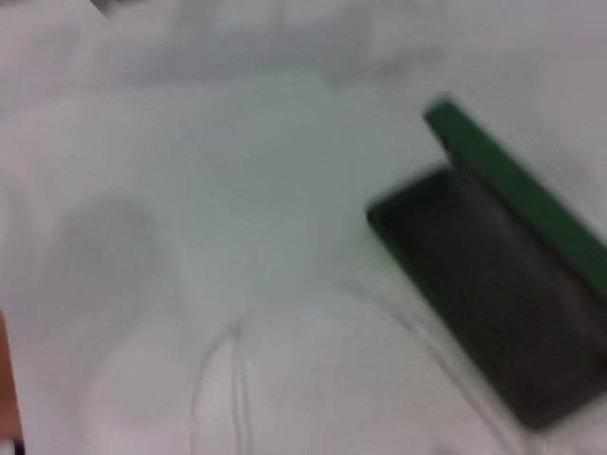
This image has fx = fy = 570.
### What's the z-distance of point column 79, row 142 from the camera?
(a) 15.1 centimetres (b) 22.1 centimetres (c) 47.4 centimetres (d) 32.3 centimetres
c

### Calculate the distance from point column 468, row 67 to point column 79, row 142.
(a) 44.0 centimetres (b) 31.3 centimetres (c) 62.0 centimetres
b

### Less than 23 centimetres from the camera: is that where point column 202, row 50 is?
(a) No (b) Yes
a

